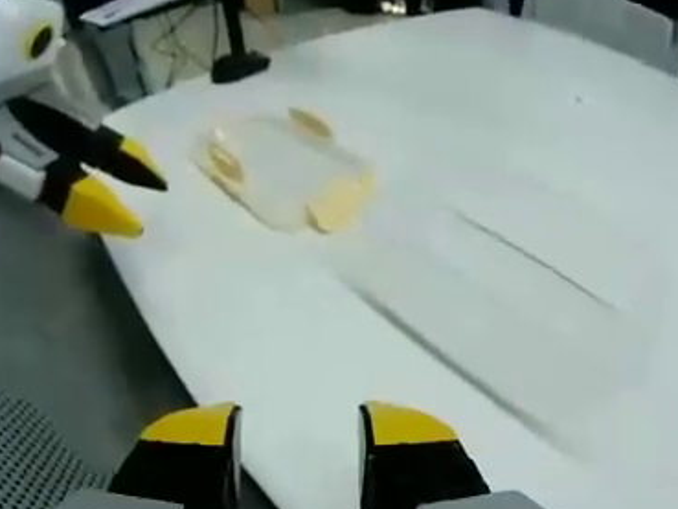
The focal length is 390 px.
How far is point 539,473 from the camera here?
0.16 m

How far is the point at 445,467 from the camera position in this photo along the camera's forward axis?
0.08 metres

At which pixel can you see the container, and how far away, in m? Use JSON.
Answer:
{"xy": [282, 171], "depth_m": 0.345}

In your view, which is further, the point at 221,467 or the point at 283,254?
the point at 283,254

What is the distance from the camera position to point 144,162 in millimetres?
252

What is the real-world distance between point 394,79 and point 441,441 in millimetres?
511

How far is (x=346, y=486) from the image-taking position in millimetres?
163

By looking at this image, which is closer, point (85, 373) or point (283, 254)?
point (85, 373)

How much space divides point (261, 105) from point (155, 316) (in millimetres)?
322

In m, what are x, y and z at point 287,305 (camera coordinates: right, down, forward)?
(-0.032, 0.032, 0.240)

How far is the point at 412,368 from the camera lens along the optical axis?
0.21 m

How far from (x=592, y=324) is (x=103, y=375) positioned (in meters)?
0.31

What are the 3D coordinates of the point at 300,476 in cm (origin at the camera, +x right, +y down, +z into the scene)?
(-1.5, 10.8, 16.6)

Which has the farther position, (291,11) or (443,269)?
(291,11)

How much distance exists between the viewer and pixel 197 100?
0.49 meters

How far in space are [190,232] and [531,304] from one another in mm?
255

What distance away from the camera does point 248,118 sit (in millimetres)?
431

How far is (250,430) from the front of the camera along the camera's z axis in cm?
18.3
